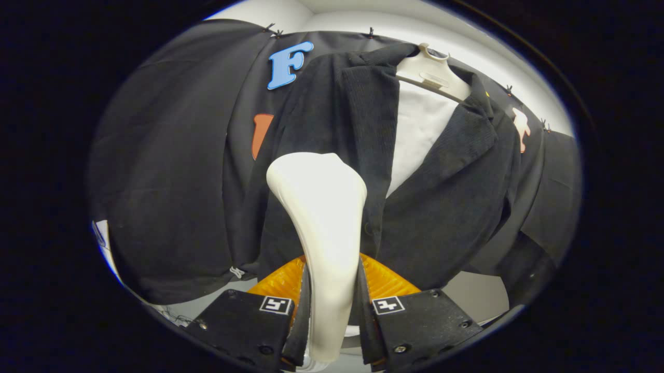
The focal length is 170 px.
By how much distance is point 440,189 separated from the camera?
0.164 m

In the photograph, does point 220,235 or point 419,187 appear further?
point 220,235

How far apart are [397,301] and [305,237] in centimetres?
8.4

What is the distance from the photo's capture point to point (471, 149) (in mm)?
140

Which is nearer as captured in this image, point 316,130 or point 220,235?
point 316,130

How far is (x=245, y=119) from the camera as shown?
0.603m

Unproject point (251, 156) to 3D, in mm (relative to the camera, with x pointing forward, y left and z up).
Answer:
(692, 397, 178)

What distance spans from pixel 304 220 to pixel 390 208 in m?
0.105

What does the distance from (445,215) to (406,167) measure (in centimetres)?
8.2

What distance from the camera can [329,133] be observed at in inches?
7.39

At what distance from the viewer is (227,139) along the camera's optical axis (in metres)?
0.601

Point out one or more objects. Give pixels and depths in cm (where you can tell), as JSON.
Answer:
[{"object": "white garment steamer", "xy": [324, 218]}, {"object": "white hanger", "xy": [433, 72]}, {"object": "dark jacket", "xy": [440, 207], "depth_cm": 16.8}]

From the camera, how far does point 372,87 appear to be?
160mm

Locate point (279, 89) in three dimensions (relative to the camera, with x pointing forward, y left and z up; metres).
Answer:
(0.592, 0.258, 0.518)

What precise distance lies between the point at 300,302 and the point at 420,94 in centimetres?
25.8

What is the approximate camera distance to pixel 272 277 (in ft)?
0.301

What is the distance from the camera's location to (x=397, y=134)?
0.176 metres

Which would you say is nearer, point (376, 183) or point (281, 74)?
point (376, 183)
